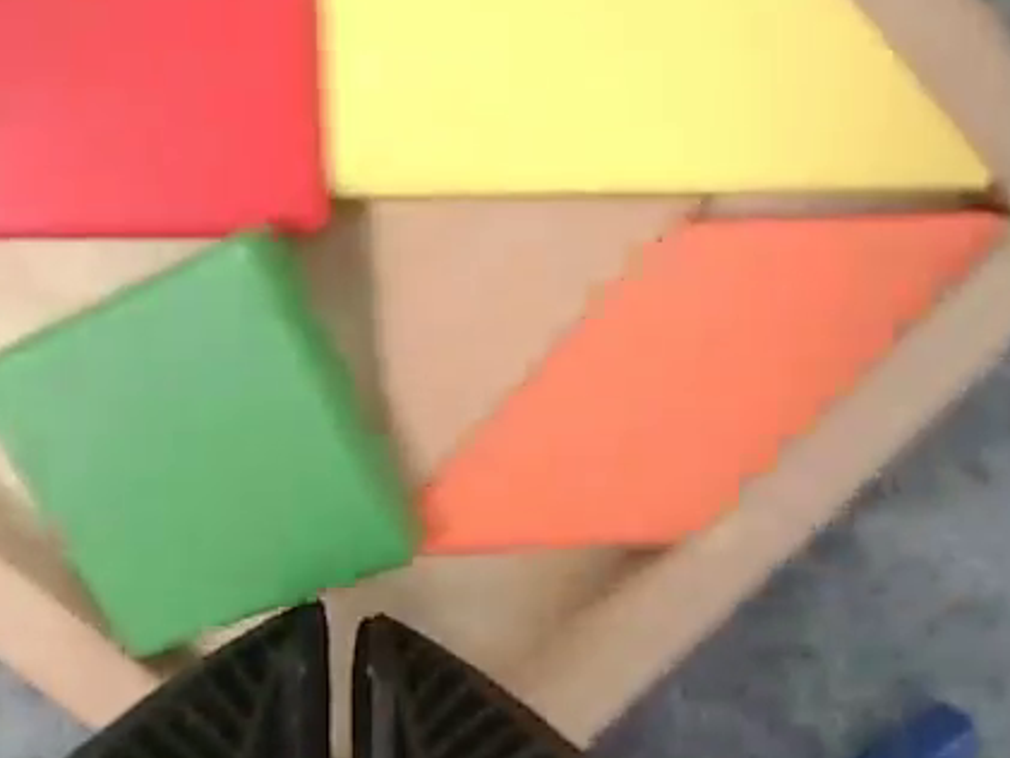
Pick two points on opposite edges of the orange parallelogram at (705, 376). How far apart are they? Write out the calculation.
True size ≈ 2.6 cm
Endpoints: (614, 284), (779, 451)
Apparent size = √((779 − 614)² + (451 − 284)²) = 235 px
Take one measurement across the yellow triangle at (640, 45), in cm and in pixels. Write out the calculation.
True size ≈ 5.5 cm
Endpoints: (323, 49), (885, 42)
Apparent size = √((885 − 323)² + (49 − 42)²) = 562 px
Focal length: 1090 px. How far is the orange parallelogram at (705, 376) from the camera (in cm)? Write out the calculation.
Distance from the camera = focal length × true size / apparent size = 1090 × 2.6 / 235 = 12.1 cm
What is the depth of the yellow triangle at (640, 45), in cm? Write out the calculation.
Distance from the camera = focal length × true size / apparent size = 1090 × 5.5 / 562 = 10.7 cm
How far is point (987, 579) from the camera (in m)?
0.132
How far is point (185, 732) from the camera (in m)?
0.100
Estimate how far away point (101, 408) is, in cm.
10.9
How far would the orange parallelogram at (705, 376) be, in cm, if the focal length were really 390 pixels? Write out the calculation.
Distance from the camera = focal length × true size / apparent size = 390 × 2.6 / 235 = 4.3 cm
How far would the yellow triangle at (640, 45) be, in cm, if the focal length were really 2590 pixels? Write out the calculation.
Distance from the camera = focal length × true size / apparent size = 2590 × 5.5 / 562 = 25.3 cm
